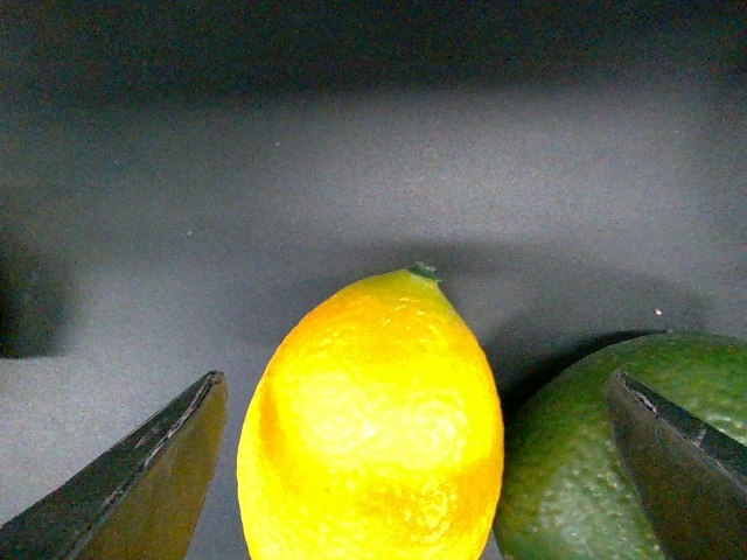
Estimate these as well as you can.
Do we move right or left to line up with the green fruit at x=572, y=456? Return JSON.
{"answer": "right"}

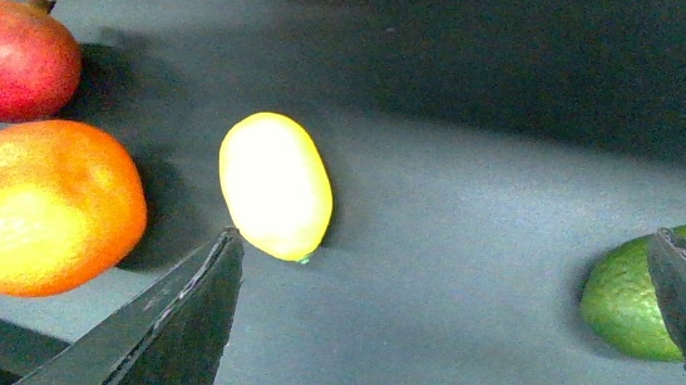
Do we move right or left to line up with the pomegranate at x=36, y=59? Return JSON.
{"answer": "left"}

